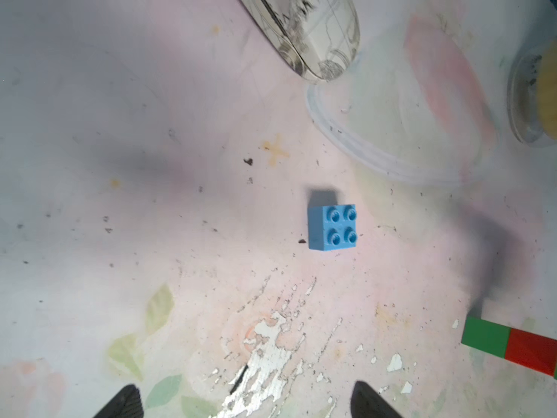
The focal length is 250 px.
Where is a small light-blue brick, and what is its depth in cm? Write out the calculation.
Position in the image: (332, 226)
Edges: (308, 229), (355, 227)
Apparent size = sqrt((355 - 308)^2 + (229 - 227)^2) = 47 px
Physical size: about 3.8 cm
Depth = focal length * physical size / apparent size = 250 * 3.8 / 47 = 20.2 cm
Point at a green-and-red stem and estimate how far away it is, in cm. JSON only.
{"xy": [533, 351], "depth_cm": 24.3}
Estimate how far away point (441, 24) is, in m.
0.252
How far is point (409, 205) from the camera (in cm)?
25.1
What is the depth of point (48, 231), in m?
0.144
